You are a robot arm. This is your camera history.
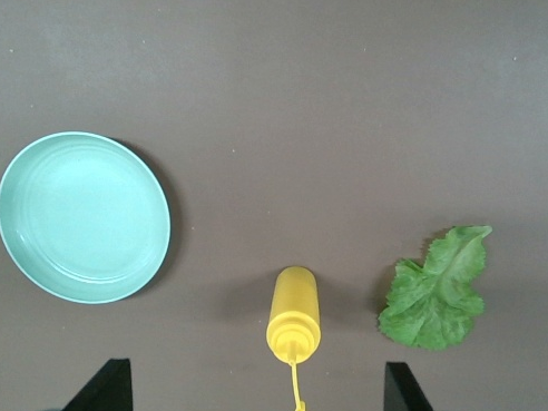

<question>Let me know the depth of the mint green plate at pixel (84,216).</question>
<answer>around 0.508 m</answer>
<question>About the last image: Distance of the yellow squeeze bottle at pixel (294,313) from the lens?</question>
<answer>around 0.344 m</answer>
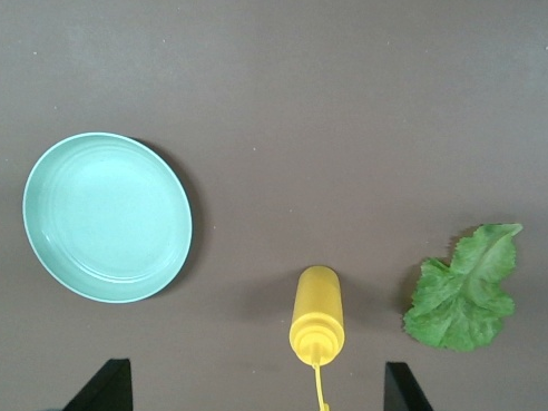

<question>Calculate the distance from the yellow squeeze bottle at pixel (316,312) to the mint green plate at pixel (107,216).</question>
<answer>around 0.294 m</answer>
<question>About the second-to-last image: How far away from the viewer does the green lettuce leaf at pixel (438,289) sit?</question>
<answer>around 0.485 m</answer>
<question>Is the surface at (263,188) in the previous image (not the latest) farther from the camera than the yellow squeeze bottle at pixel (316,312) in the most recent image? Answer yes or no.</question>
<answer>yes</answer>
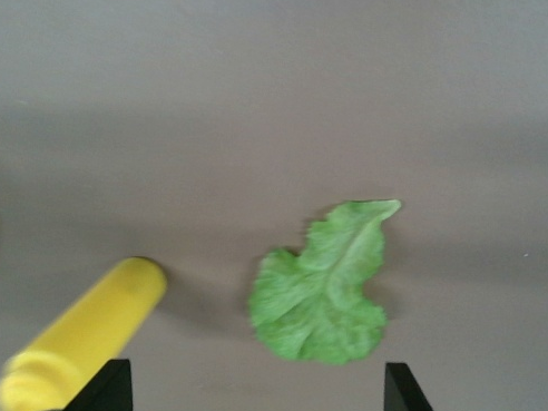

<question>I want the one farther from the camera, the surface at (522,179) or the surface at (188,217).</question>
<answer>the surface at (188,217)</answer>
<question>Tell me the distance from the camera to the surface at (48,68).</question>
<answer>around 0.333 m</answer>
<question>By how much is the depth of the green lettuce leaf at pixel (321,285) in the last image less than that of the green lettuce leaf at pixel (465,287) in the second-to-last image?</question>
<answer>0.126 m</answer>
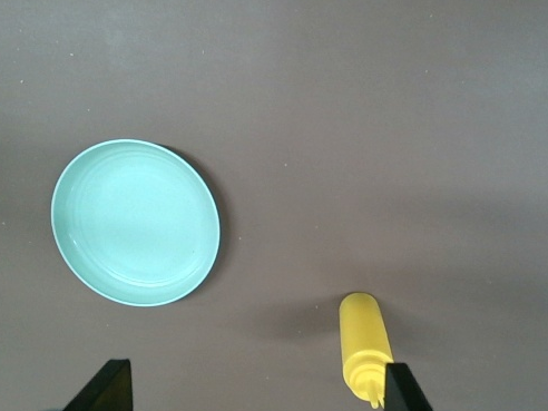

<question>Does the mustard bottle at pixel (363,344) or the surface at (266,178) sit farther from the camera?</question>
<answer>the surface at (266,178)</answer>
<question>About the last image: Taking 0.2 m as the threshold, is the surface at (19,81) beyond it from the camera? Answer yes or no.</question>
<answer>yes</answer>
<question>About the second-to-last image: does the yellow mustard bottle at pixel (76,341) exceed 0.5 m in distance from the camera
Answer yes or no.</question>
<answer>no</answer>
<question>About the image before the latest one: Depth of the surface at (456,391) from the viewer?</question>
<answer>around 0.375 m</answer>
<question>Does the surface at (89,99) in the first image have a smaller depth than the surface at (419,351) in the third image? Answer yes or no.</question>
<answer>no</answer>
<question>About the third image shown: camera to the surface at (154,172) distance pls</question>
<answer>around 0.348 m</answer>
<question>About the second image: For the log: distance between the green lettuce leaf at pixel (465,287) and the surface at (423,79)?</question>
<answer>around 0.231 m</answer>
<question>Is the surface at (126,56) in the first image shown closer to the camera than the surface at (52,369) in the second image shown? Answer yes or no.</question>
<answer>yes</answer>
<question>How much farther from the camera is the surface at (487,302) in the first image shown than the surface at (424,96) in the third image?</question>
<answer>0.201 m</answer>
